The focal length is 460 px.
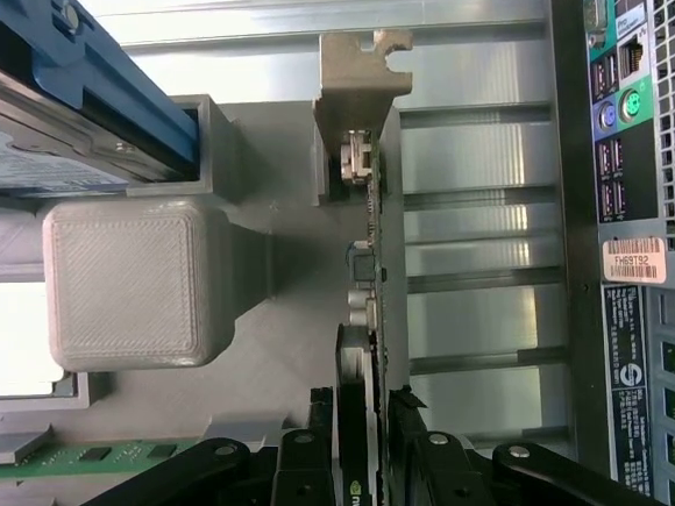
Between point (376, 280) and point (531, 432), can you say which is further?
point (531, 432)

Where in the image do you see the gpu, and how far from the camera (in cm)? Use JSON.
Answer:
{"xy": [367, 270], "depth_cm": 13.9}

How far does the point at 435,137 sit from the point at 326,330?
10.4 centimetres

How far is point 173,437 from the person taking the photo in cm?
20.8

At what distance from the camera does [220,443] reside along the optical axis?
0.101m

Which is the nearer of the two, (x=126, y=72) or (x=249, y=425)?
(x=126, y=72)

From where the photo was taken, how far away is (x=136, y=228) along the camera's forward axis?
73 mm

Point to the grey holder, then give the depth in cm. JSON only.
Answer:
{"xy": [275, 363], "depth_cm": 21.1}

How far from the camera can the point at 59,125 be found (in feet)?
0.342

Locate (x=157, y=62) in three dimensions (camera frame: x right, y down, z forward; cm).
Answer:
(-8.5, -9.0, 21.8)

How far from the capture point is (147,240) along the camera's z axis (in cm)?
7.3

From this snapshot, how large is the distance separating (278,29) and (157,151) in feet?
0.358

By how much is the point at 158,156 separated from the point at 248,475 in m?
0.098

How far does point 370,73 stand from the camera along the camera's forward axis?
0.306ft

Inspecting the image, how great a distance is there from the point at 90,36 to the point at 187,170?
7.3 cm

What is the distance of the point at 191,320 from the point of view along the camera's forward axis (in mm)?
73

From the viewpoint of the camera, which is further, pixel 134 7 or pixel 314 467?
pixel 134 7

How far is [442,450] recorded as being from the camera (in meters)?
0.096

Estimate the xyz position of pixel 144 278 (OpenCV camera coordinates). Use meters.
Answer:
(-0.031, 0.004, 0.073)
